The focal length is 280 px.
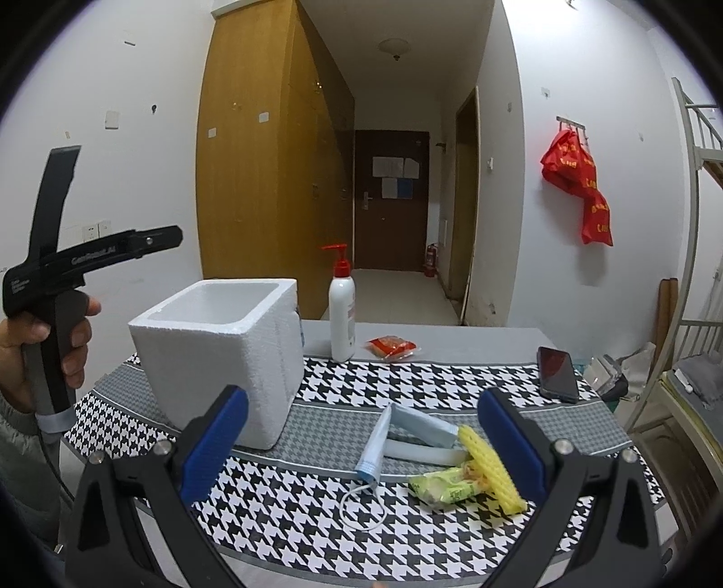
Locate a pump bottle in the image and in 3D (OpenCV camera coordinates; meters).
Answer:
[342, 312], at (-0.031, 0.007, 0.449)

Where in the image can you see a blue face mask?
(389, 446)

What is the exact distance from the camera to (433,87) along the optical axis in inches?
103.03

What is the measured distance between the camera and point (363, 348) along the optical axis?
1.734ft

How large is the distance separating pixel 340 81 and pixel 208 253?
7.926 ft

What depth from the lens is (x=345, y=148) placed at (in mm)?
2912

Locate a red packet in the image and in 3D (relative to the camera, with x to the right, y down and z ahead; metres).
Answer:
[391, 347], at (0.052, 0.071, 0.486)

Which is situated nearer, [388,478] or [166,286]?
[388,478]

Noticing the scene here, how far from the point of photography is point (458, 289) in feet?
9.44

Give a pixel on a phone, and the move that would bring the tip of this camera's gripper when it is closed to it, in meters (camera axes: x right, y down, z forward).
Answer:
(557, 373), offset (0.351, 0.083, 0.269)

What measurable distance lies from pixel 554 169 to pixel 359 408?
132.8 centimetres

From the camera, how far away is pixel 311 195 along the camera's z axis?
1951 mm

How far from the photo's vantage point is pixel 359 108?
10.546 feet

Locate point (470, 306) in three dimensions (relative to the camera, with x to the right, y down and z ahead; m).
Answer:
(0.871, -0.006, 2.115)

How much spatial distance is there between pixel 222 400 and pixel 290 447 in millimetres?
249

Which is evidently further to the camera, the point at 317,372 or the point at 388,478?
the point at 317,372

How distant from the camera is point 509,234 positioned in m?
1.33

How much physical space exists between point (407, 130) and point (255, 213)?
9.682ft

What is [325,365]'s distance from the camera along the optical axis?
1.545 feet

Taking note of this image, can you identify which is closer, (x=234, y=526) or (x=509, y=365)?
(x=234, y=526)

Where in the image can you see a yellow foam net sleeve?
(490, 471)

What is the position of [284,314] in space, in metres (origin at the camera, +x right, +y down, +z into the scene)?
(-0.097, 0.009, 0.337)

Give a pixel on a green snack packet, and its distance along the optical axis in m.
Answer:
(445, 486), 0.214 m
